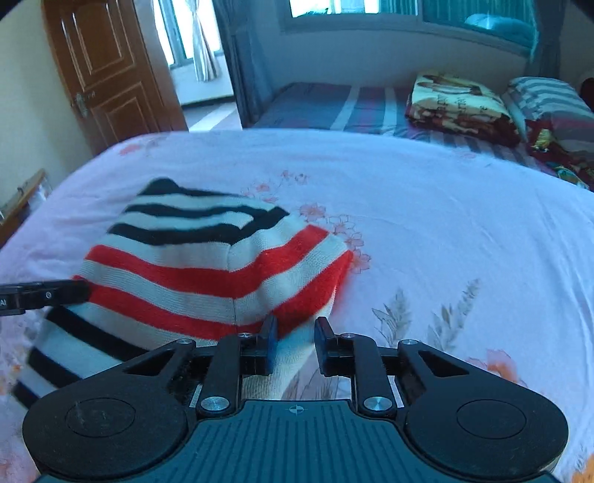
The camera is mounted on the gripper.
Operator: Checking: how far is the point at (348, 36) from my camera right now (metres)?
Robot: Its depth is about 1.200 m.
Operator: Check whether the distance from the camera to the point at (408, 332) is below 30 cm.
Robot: yep
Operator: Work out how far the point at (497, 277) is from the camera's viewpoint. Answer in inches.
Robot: Its depth is about 6.4 in.
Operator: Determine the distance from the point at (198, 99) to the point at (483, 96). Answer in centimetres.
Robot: They're about 322.3 cm apart.
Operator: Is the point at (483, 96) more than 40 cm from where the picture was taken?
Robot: yep
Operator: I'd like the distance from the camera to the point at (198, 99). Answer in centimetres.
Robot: That's 293.6 cm.
